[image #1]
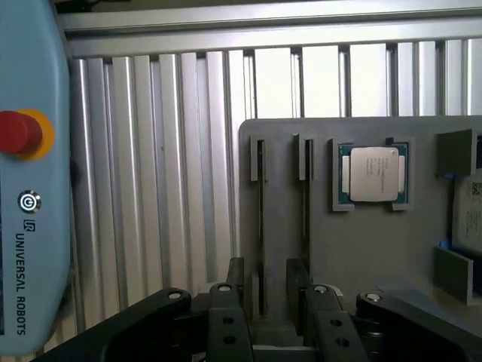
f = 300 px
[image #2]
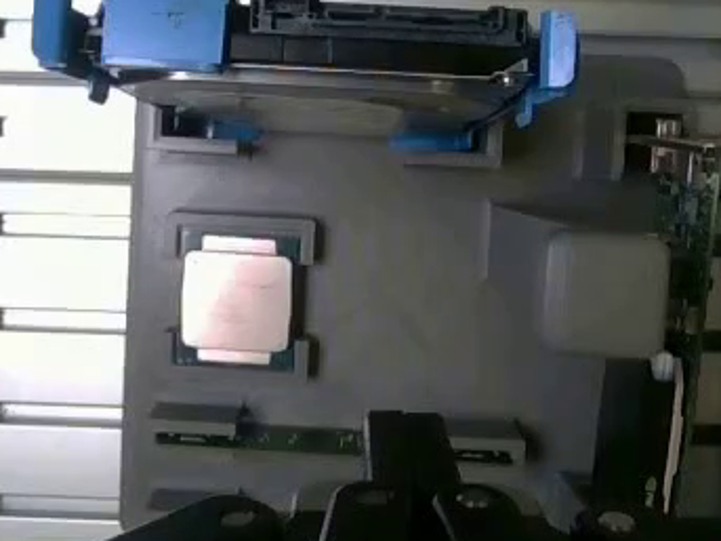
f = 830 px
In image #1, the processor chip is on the right.
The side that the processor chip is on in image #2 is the left.
